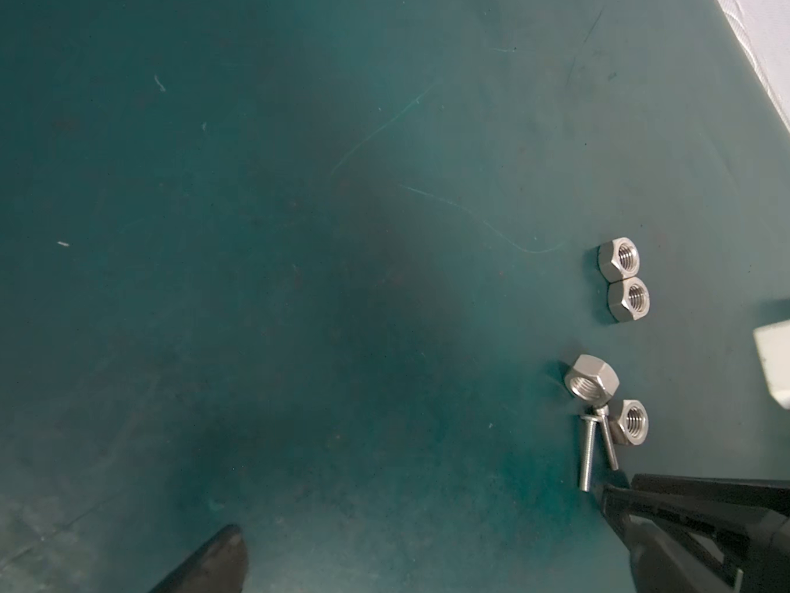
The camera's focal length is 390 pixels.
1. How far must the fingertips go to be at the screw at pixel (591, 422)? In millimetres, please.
~145 millimetres
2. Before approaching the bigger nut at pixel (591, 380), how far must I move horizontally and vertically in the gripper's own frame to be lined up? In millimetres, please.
right by 80 millimetres; down by 21 millimetres
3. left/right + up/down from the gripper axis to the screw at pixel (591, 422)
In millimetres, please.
right by 86 millimetres; down by 49 millimetres
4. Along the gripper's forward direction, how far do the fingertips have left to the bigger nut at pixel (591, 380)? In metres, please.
~0.102 metres
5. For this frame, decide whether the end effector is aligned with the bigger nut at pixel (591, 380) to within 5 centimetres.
nope
